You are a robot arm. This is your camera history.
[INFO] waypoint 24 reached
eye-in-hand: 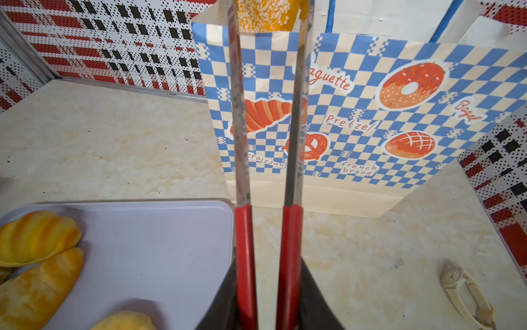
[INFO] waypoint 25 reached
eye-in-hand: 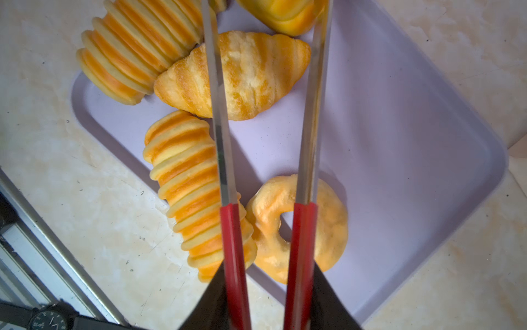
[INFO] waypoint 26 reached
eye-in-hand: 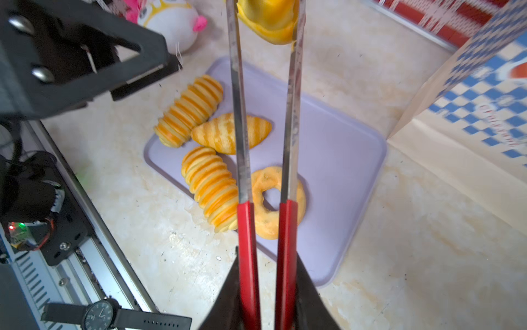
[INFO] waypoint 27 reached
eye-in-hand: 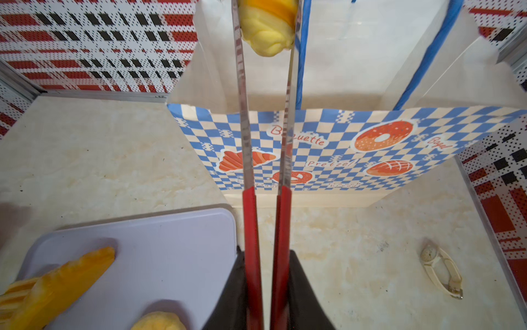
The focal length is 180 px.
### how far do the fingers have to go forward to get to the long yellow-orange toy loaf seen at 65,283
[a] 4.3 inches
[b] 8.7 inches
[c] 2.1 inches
[a]

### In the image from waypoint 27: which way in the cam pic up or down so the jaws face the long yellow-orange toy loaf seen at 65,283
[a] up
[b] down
[b]

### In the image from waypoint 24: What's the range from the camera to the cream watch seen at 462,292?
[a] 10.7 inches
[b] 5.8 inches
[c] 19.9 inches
[a]

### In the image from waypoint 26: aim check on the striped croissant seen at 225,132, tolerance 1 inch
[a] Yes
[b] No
[b]

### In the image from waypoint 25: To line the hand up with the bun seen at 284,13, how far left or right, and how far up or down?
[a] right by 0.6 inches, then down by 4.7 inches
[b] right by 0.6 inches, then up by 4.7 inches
[b]

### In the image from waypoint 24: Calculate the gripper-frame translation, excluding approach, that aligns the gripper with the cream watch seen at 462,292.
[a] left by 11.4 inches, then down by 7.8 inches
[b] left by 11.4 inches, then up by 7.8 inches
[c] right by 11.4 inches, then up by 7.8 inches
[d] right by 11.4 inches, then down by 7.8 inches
[d]

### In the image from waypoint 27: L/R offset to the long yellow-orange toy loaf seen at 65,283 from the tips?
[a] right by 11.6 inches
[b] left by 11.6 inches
[b]

